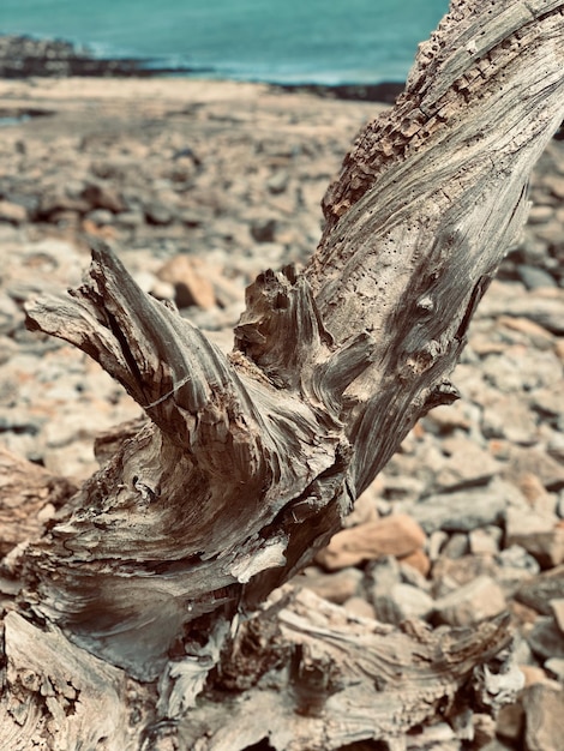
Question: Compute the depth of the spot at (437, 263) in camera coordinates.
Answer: around 126 cm

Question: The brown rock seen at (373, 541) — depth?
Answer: around 187 cm

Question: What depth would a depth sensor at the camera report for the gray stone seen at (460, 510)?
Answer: around 199 cm

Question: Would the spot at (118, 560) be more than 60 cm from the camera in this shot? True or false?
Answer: true

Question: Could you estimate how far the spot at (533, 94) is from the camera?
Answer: around 126 cm

